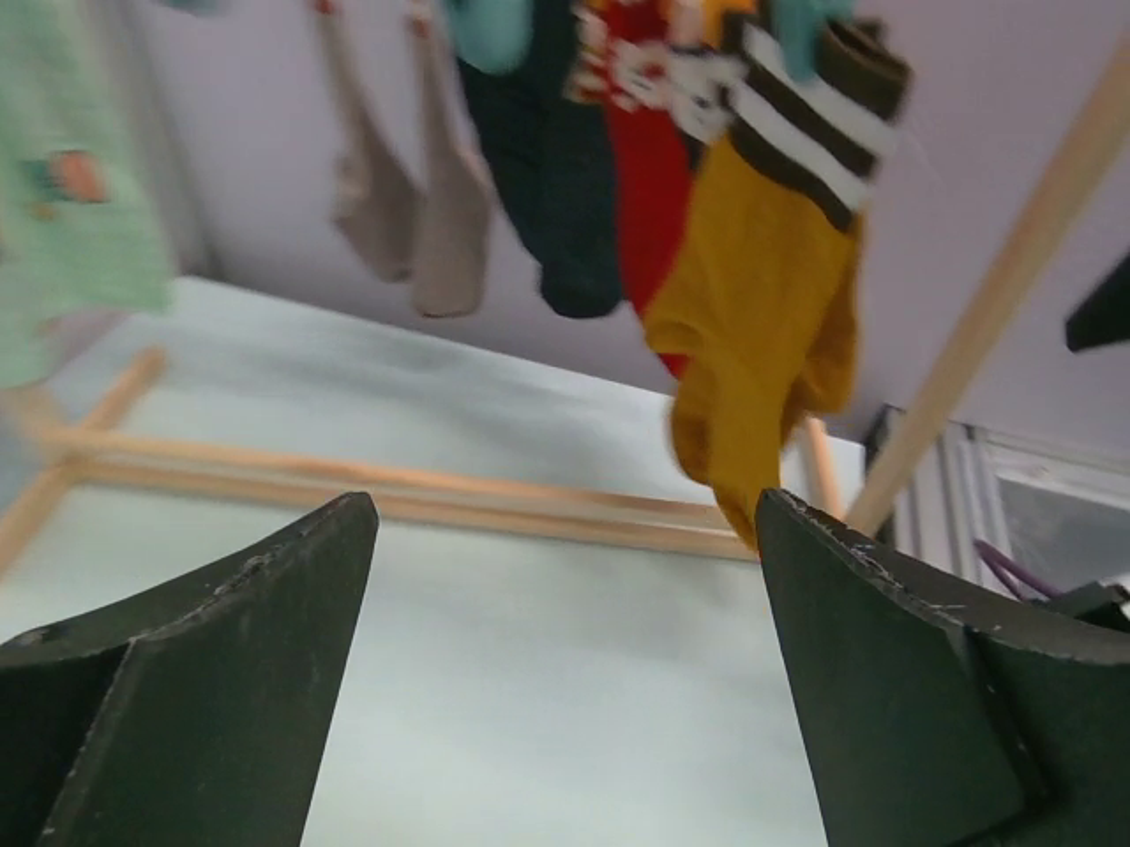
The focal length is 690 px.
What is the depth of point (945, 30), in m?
0.440
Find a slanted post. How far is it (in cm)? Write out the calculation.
Location: (1007, 300)
Endpoints: (984, 277), (1025, 301)
Apparent span = sqrt((1025 - 984)^2 + (301 - 277)^2) = 48 px
Physical span: about 2.2 cm
Depth = focal length * physical span / apparent span = 690 * 2.2 / 48 = 31.6 cm
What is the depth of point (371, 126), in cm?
54.6
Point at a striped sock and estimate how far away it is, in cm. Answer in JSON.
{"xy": [804, 106], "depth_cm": 23.9}
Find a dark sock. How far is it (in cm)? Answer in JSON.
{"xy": [557, 194], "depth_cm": 46.2}
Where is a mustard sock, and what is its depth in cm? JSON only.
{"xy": [760, 336], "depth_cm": 30.4}
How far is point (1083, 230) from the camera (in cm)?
49.5
